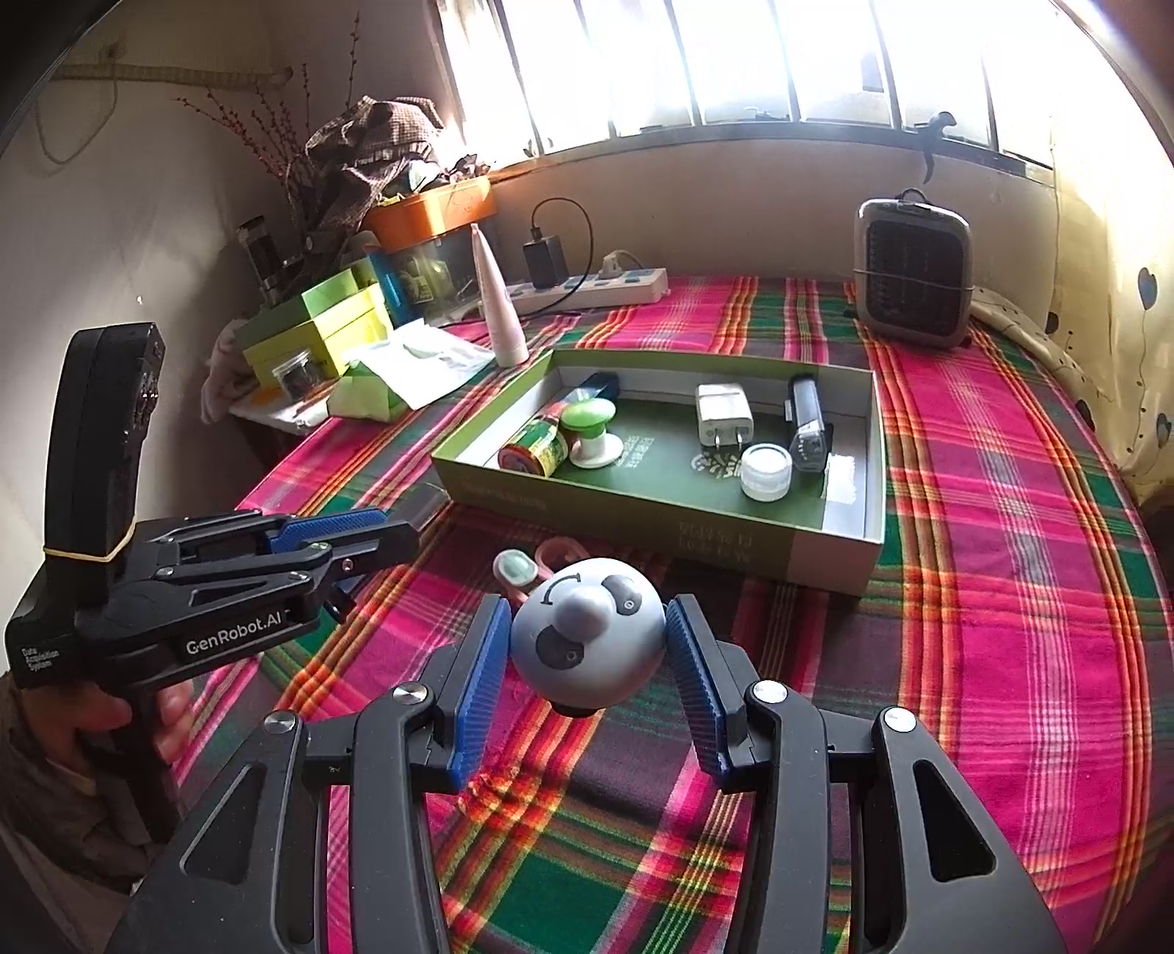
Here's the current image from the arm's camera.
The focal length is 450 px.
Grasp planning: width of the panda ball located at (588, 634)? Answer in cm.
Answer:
4.4 centimetres
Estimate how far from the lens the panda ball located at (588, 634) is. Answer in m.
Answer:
Roughly 0.111 metres.
